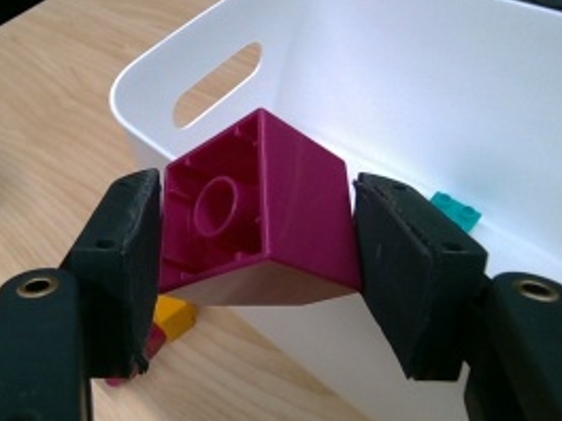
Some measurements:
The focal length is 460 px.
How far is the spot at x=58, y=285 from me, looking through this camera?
I'd estimate 6.4 centimetres.
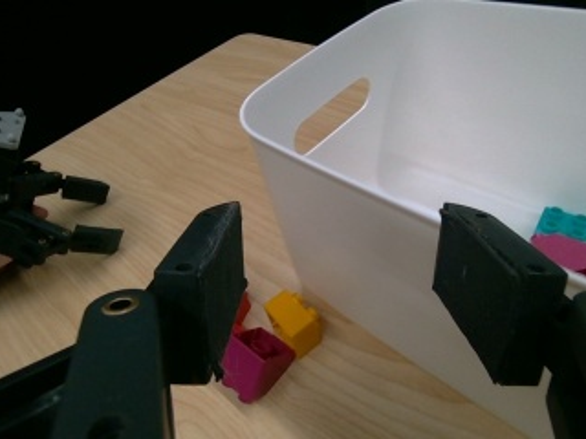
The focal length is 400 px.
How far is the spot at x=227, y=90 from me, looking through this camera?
I'd estimate 54.2 centimetres.
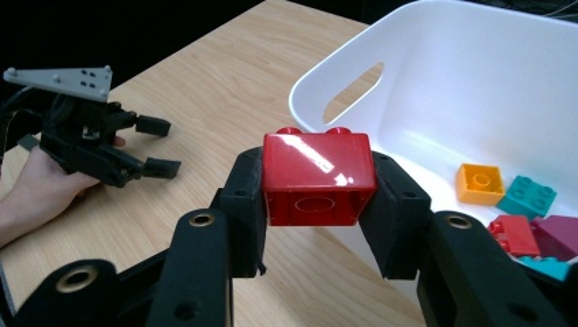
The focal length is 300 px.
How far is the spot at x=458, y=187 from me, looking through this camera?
I'd estimate 28.2 centimetres.
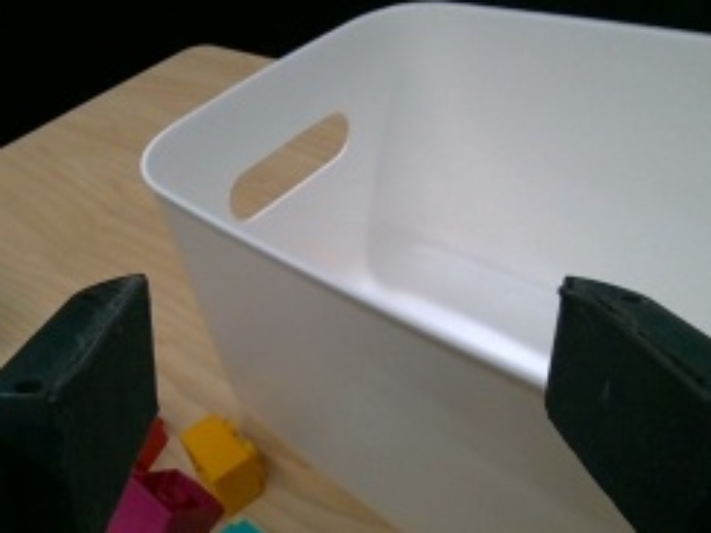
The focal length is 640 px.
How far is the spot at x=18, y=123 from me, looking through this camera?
I'd estimate 98.1 centimetres.
